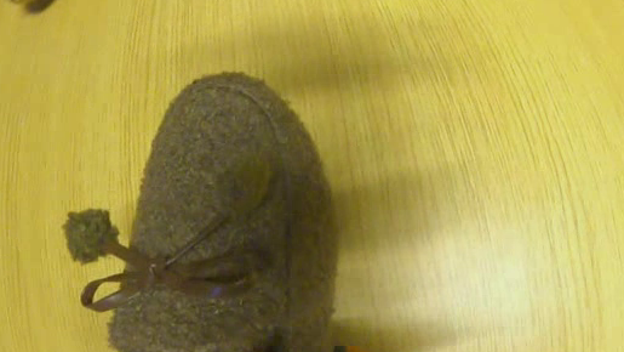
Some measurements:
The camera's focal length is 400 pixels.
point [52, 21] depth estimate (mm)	273
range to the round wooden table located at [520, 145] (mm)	188
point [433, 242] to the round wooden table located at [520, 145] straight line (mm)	75
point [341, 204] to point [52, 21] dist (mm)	311
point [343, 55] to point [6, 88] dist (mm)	288
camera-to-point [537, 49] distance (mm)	199
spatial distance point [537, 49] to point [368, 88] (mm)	109
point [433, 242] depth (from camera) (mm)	185
